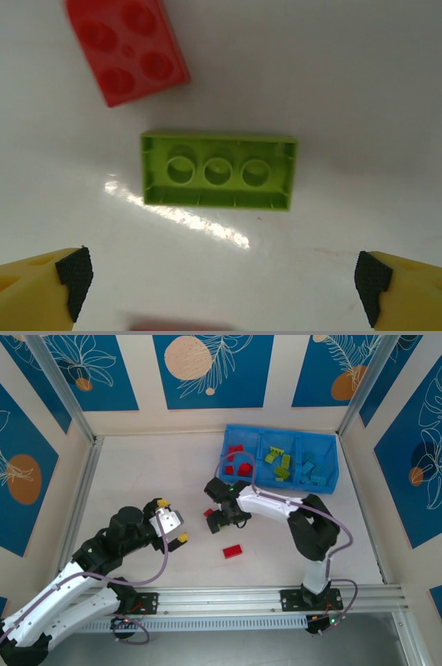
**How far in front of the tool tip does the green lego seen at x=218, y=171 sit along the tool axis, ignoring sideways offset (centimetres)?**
About 3.5 centimeters.

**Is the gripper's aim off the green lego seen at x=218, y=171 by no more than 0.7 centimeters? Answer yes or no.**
No.

